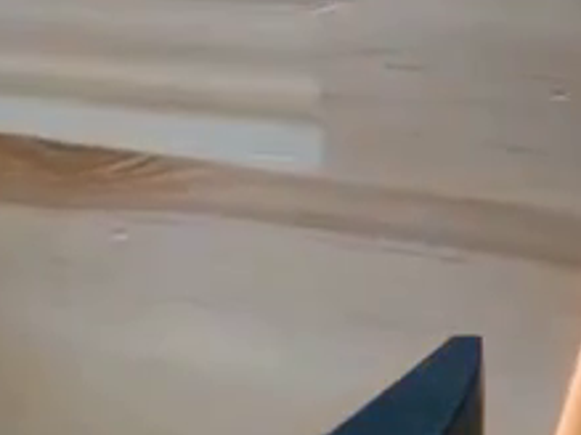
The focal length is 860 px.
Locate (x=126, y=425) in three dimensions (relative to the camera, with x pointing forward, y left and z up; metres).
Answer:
(0.219, 0.037, -0.049)

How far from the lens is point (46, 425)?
0.232 meters

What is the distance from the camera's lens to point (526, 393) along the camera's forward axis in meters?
0.163

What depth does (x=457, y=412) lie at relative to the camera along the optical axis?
0.080 meters

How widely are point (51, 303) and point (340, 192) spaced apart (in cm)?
8.2

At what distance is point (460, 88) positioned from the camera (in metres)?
0.150

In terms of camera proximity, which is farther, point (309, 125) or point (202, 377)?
point (202, 377)

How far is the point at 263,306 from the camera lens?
7.38 inches

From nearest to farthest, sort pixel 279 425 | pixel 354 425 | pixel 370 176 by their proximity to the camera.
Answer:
pixel 354 425
pixel 370 176
pixel 279 425

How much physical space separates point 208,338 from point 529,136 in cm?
8.7

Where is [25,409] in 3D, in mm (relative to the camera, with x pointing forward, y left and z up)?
(234, 62, -47)

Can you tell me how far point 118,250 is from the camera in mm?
201

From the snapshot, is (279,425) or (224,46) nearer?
(224,46)

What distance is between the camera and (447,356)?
0.096 metres

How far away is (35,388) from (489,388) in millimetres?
116

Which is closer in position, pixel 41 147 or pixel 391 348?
pixel 391 348

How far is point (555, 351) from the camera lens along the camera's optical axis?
157mm

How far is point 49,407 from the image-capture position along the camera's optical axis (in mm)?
229

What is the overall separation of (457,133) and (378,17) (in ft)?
0.081

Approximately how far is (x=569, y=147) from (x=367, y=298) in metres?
0.053

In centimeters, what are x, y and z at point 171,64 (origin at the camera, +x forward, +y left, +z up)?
(17.8, 2.2, 3.0)

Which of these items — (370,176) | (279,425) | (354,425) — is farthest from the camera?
(279,425)
